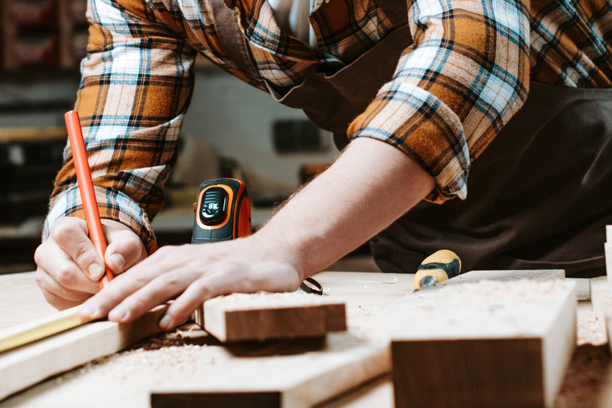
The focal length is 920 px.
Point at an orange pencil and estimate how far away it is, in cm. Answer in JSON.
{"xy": [87, 189], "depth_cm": 73.0}
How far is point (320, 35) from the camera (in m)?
0.86
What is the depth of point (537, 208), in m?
0.96
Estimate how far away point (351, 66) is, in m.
0.87
